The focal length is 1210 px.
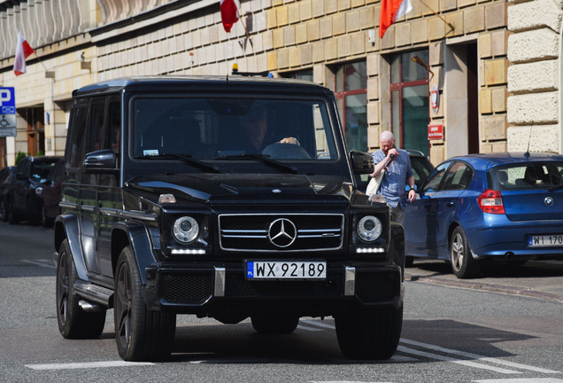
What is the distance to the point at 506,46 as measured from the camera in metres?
22.0

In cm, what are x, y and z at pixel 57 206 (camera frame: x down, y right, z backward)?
(35, -536, -2891)

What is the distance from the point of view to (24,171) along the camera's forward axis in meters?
31.4

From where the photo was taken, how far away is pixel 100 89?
928cm

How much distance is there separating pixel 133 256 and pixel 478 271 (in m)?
7.86

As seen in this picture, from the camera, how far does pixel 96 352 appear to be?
861cm

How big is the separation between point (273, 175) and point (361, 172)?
2.64 feet

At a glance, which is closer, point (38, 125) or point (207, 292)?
point (207, 292)

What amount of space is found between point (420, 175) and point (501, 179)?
13.9 ft

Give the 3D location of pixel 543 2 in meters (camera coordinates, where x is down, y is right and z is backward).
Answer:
(-3.22, 4.47, -20.64)

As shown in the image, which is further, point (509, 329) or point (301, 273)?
point (509, 329)

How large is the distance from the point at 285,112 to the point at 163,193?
1.49 metres

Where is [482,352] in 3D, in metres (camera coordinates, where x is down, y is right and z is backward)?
(1.13, 1.41, -8.54)

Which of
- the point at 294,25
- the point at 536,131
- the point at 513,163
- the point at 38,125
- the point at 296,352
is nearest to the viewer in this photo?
the point at 296,352

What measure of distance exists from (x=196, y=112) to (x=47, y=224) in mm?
21510

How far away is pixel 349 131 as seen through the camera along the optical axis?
29.0 m

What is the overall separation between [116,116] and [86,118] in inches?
37.3

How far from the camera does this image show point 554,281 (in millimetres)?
14109

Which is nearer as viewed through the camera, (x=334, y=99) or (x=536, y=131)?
(x=334, y=99)

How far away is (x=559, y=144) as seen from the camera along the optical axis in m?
20.5

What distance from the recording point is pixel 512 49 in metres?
21.7

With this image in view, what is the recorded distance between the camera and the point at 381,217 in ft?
25.1

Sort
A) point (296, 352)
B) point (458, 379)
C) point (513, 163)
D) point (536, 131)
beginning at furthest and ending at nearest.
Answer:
point (536, 131)
point (513, 163)
point (296, 352)
point (458, 379)
